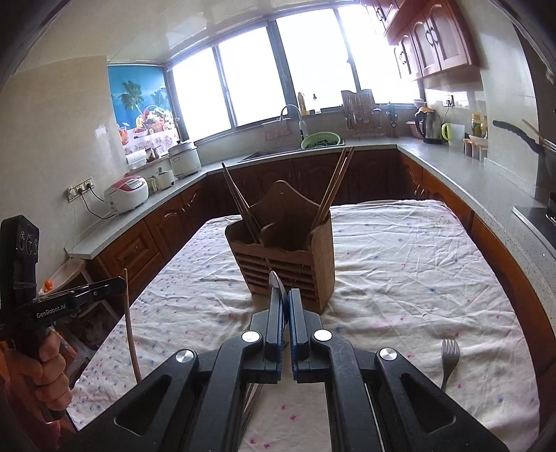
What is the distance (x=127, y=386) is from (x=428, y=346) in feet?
1.528

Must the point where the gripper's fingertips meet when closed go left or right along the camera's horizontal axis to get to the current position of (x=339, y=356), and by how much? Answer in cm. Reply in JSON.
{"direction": "right", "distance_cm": 1.9}

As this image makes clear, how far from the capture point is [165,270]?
521mm

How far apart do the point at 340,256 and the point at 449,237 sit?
0.868 feet

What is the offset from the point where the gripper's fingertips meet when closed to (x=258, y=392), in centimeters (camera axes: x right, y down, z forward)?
(-3.2, 15.6, 8.9)

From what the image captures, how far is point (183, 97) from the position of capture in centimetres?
194.4

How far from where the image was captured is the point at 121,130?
1.341m

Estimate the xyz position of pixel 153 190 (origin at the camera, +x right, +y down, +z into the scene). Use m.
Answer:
(-0.993, -0.375, 1.404)

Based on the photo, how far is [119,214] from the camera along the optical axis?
1155 millimetres

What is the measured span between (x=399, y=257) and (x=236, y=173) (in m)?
1.392

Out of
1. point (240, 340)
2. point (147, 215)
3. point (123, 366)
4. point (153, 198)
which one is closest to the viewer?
point (240, 340)

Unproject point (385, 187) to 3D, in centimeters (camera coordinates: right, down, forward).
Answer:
(68.8, -34.4, 128.7)

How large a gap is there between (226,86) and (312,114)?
1045 mm

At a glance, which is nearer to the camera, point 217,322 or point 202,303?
point 217,322

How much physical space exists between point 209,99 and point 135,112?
84.4 cm

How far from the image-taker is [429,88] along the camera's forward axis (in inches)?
48.01

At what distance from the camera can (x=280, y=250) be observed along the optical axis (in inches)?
11.03

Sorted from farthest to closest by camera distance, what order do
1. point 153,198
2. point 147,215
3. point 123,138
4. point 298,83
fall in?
point 298,83
point 123,138
point 153,198
point 147,215

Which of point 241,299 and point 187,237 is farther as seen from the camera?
point 187,237

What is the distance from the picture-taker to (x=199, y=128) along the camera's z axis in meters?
2.141

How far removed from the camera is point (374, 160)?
122.3 centimetres

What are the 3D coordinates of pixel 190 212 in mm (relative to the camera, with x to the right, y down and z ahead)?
(-656, -187, 1425)

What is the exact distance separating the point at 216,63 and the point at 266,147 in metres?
1.200

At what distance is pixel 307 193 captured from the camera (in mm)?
1484

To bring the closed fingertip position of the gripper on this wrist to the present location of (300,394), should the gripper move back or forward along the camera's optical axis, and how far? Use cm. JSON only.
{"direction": "forward", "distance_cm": 7.9}

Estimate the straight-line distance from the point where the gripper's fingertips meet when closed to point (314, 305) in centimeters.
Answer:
19.5
